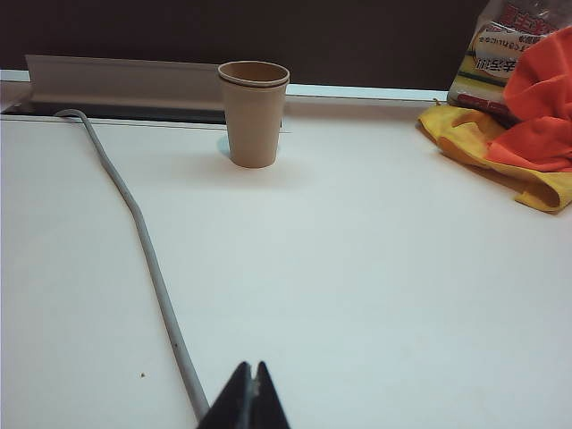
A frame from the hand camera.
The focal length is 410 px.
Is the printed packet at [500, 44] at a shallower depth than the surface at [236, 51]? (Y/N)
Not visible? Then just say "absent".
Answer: Y
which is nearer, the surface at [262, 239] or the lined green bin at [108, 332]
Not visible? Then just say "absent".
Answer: absent
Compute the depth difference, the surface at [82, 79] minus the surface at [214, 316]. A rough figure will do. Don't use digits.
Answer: thirty-three centimetres
